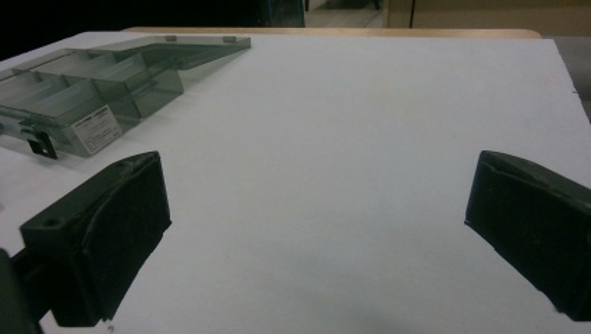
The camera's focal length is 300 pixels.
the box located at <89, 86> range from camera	286 mm
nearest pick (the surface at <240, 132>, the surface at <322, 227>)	The surface at <322, 227>
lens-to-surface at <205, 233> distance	175 mm
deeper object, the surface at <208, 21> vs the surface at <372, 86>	The surface at <208, 21>
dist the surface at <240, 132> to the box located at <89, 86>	160 mm
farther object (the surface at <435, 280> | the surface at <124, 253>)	The surface at <435, 280>
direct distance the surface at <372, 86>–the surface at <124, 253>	258 mm
